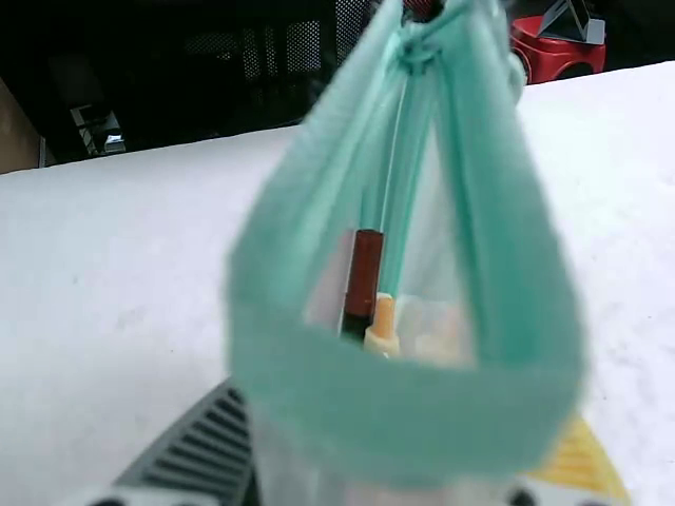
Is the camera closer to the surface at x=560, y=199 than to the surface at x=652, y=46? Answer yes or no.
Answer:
yes
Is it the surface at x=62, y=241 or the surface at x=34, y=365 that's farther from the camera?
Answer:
the surface at x=62, y=241
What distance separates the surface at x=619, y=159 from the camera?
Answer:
44.0 centimetres
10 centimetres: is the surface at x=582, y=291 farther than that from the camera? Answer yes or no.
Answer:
yes
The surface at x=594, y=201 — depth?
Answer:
39.5 centimetres
